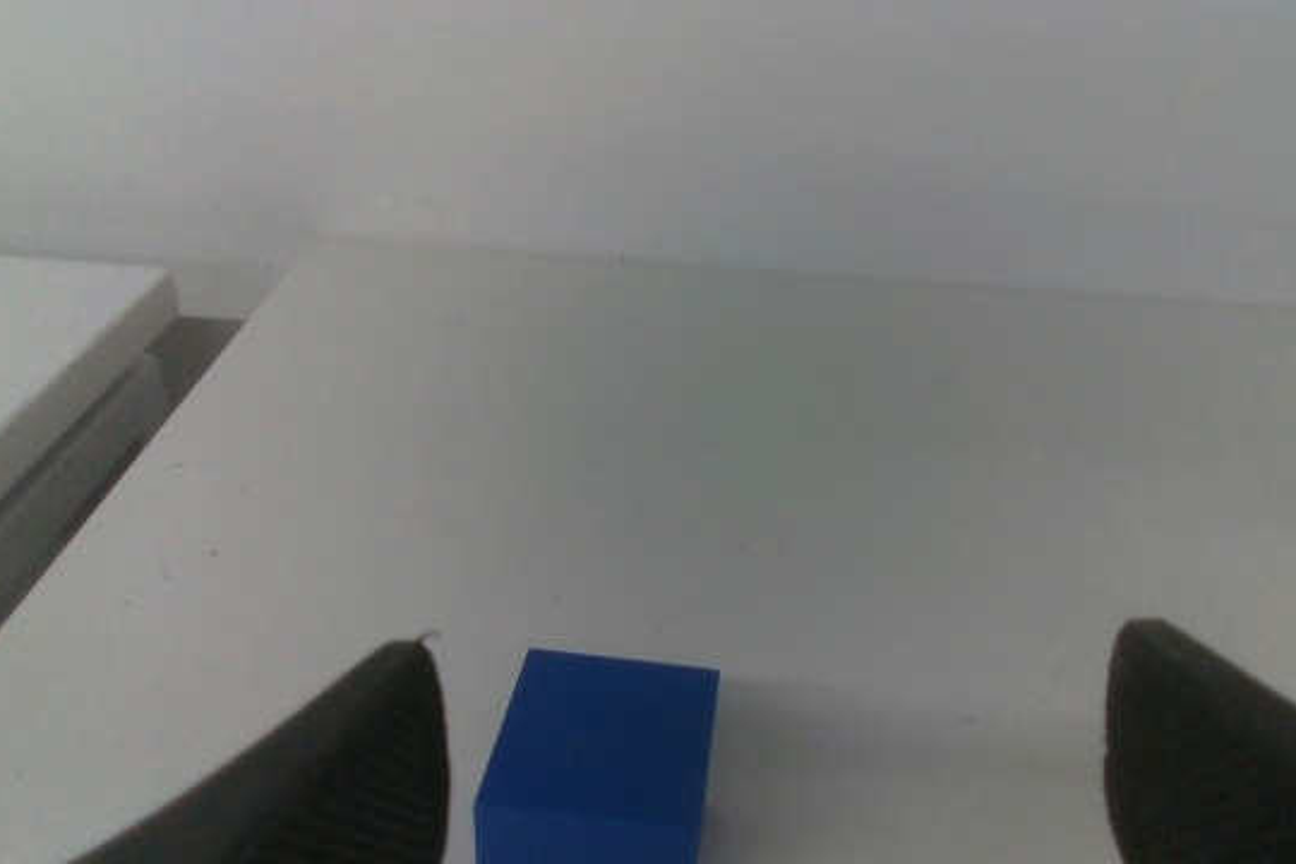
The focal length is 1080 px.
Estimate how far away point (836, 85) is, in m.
0.569
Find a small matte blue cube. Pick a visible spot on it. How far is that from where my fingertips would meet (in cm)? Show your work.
Where the fingertips would meet: pixel (785, 698), depth ≈ 11.9 cm
Small matte blue cube: pixel (591, 790), depth ≈ 25.0 cm
Ahead = object depth - fingertip depth = 25.0 - 11.9 = 13.1 cm
Right of the fingertips ≈ -4.0 cm
Down from the fingertips ≈ 5.3 cm
Total distance = √(ahead² + right² + down²) = √(13.1² + (-4.0)² + 5.3²) = 14.7 cm
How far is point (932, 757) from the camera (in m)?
0.330
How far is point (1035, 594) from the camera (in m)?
0.399
